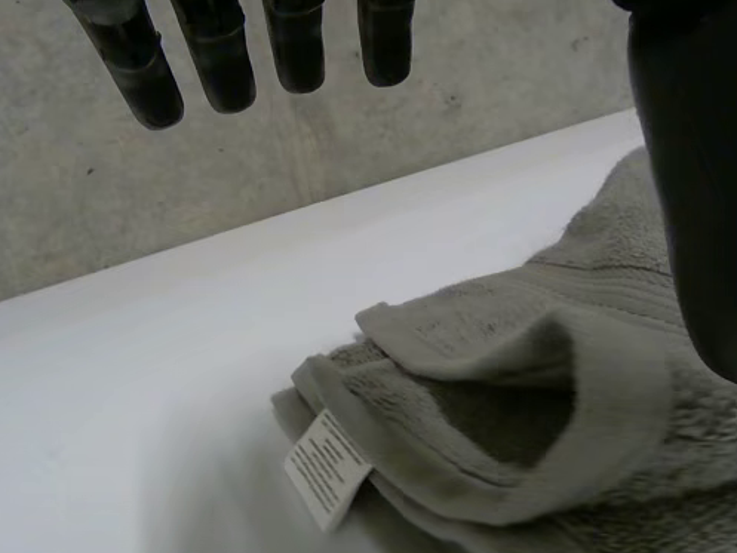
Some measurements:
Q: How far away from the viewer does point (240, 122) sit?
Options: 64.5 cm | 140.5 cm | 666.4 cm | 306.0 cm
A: 64.5 cm
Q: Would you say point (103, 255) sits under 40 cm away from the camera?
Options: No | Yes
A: No
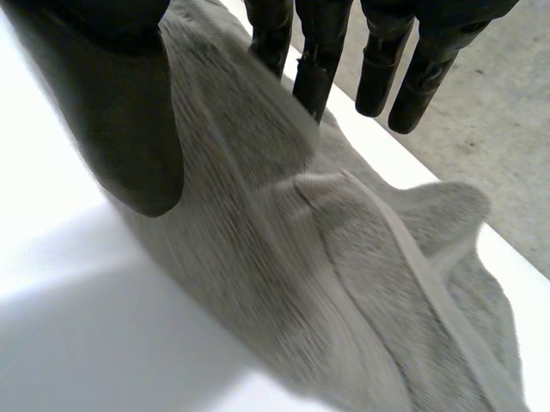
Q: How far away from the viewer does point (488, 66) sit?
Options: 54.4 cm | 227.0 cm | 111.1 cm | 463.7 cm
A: 54.4 cm
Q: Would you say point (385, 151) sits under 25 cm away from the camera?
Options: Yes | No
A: No
